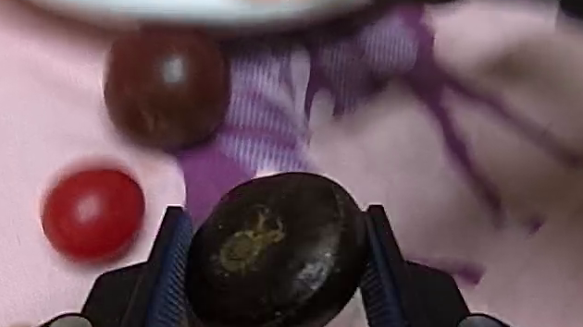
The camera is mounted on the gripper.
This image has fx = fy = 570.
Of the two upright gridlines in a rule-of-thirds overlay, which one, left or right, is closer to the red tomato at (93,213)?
Left.
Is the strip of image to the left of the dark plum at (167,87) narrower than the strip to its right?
Yes.
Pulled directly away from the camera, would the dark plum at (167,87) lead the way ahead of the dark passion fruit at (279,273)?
Yes.
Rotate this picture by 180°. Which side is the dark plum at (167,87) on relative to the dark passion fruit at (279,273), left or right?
Right.
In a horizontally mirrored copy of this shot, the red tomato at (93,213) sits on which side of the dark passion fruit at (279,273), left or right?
Right.
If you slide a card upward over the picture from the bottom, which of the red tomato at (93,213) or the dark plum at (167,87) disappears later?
The dark plum.
